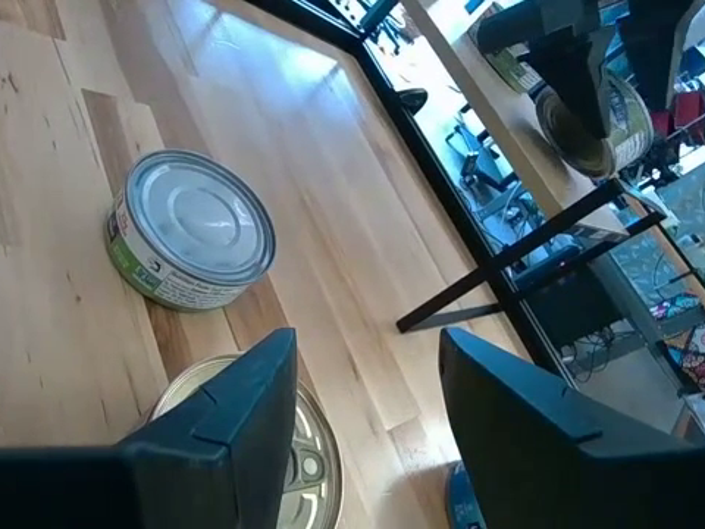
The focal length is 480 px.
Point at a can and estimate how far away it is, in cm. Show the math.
Location: (190, 227)
Endpoints: (117, 196), (263, 272)
Size in pixels = √((263 - 117)² + (272 - 196)²) = 165 px
Real size ≈ 8.0 cm
Distance from the camera = focal length · real size / size in pixels = 480 · 8.0 / 165 = 23.3 cm
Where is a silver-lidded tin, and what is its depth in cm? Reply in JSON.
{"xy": [310, 507], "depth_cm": 18.6}
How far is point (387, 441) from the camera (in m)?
0.296
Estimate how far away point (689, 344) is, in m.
4.465
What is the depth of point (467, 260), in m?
0.537
